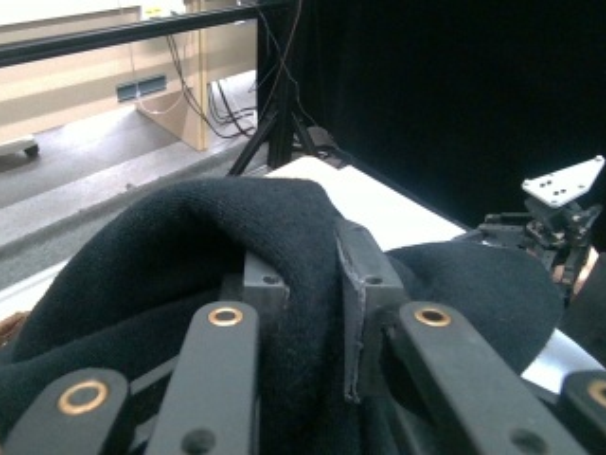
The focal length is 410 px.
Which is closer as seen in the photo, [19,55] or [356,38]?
[19,55]

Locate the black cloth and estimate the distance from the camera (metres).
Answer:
(241, 236), 0.092 metres

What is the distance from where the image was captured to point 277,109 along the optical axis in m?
1.668

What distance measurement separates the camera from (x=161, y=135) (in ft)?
6.547

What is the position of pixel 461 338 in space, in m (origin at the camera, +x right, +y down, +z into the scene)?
(0.025, 0.017, 0.067)

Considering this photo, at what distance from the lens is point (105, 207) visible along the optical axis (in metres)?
1.532

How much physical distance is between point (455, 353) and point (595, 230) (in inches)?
60.30

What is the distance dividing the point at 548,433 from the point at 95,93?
1624mm

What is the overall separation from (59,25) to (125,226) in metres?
1.466

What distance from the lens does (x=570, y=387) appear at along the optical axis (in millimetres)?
61

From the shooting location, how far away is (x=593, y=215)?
0.449 meters

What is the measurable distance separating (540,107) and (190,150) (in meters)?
1.400

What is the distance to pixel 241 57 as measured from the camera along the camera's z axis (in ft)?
6.001

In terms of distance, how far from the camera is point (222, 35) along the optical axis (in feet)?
5.492

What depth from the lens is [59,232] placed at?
54.96 inches

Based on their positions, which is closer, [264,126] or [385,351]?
[385,351]

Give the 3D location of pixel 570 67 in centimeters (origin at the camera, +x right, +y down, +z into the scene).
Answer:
(73.2, -44.1, 120.0)
